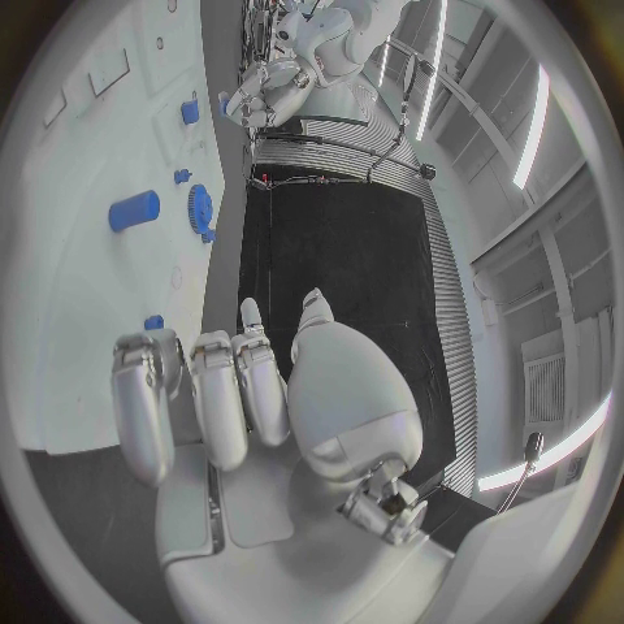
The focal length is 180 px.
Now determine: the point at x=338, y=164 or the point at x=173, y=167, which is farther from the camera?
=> The point at x=338, y=164, by depth.
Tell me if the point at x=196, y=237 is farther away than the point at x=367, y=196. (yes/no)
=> no
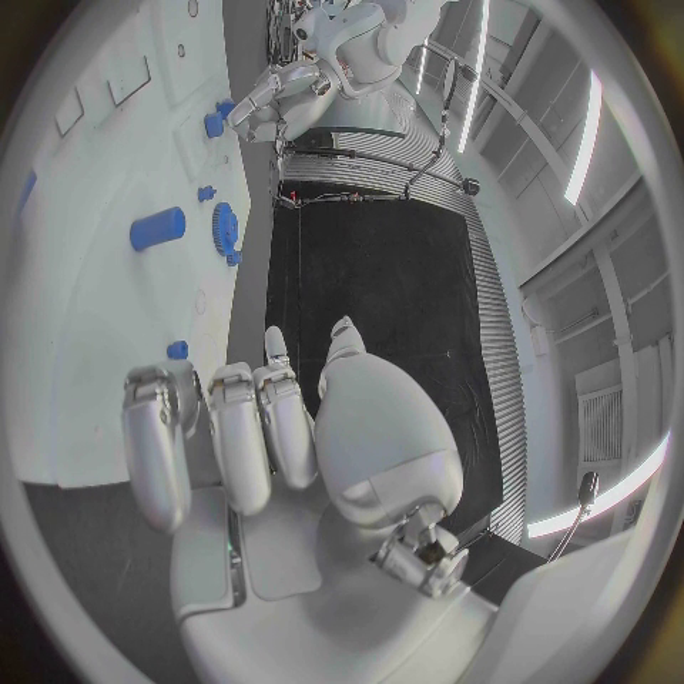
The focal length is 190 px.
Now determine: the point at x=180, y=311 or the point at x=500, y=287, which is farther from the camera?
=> The point at x=500, y=287, by depth.
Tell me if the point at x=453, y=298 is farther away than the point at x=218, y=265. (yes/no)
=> yes
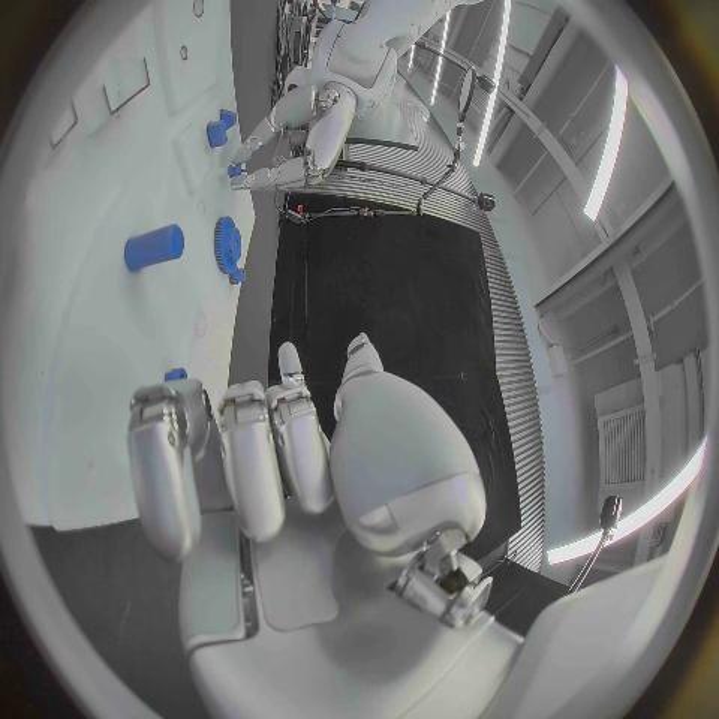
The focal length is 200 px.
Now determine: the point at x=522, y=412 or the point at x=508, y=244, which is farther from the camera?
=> The point at x=508, y=244, by depth.
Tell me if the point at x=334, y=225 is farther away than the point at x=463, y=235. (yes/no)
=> no
